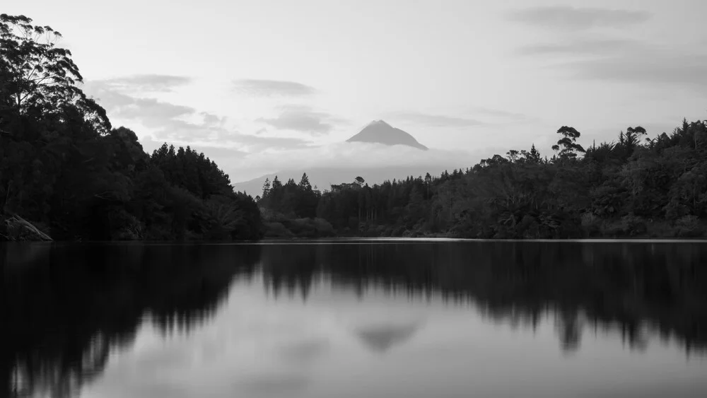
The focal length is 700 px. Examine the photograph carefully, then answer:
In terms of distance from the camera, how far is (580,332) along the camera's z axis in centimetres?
918

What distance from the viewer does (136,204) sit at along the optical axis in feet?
200

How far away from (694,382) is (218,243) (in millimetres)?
52109

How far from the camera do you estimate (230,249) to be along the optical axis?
4119 centimetres

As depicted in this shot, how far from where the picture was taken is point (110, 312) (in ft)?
35.9

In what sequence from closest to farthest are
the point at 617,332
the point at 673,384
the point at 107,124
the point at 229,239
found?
the point at 673,384 → the point at 617,332 → the point at 107,124 → the point at 229,239

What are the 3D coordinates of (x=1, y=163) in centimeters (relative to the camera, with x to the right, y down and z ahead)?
(-2365, -237, 4728)

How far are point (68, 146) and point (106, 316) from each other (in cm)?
4623

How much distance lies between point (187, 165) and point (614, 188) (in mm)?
47718

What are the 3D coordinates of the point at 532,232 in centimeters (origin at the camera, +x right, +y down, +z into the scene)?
(1922, 365, 7588)

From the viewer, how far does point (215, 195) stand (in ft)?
260

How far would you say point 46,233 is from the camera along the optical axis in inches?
2056

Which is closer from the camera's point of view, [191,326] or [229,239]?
[191,326]

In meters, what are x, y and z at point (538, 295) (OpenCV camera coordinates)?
(3.61, 1.89, 13.75)

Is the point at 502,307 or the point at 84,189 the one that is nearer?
the point at 502,307

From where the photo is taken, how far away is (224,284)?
1652 cm

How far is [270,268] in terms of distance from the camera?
22.5m

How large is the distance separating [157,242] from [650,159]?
2127 inches

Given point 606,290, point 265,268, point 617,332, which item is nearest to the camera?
point 617,332

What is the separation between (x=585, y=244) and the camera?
165ft

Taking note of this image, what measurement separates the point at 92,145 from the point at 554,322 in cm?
5160

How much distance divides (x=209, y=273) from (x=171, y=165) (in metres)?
57.3

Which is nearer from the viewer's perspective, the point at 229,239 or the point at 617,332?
the point at 617,332
